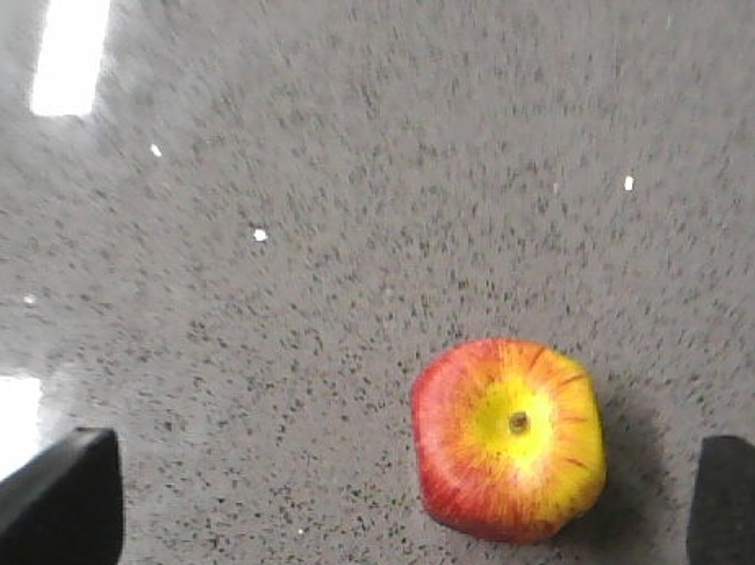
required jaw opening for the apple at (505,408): 5.9 cm
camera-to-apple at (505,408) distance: 26.4 cm
